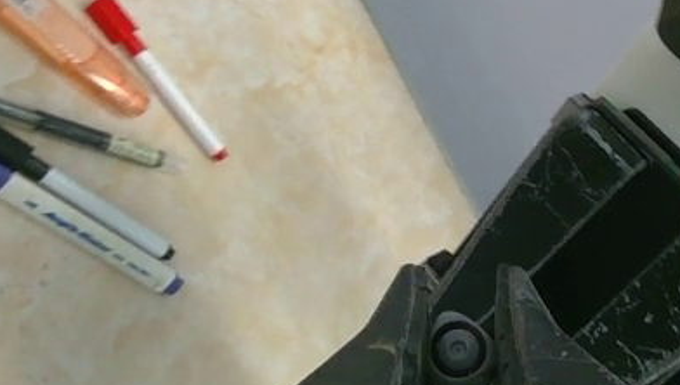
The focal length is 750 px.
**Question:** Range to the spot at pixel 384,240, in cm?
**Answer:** About 52.6 cm

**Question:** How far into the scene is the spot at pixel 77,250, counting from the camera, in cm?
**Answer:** About 36.9 cm

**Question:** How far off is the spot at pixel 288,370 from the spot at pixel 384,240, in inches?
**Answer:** About 5.1 in

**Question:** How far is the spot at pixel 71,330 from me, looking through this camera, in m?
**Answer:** About 0.355 m

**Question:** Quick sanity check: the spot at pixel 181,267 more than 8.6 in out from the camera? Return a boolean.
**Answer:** True

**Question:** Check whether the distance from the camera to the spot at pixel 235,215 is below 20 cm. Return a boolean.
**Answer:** False

